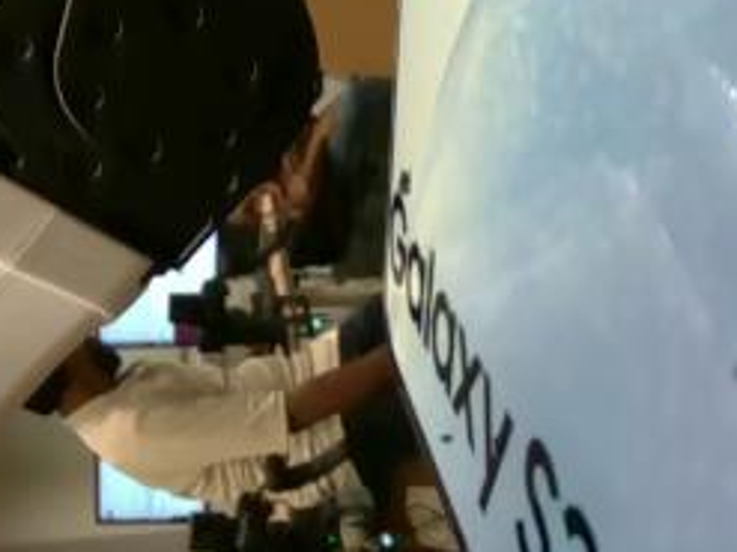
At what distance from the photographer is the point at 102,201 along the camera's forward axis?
0.753 feet

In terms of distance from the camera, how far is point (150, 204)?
0.754ft

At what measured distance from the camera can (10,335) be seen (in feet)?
0.808

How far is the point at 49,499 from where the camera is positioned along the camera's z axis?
362.6 centimetres

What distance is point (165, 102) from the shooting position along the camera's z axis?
0.221 m
